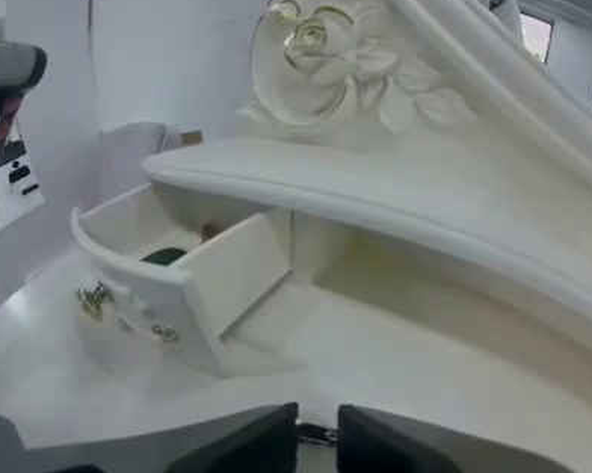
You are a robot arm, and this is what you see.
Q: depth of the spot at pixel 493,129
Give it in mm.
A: 137
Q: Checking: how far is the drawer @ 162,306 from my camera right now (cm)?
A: 8.6
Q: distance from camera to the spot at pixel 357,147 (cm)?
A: 21.1
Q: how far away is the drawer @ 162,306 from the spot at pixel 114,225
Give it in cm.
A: 13.9
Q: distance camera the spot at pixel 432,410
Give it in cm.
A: 9.0
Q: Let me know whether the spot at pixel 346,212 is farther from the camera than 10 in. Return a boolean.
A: False
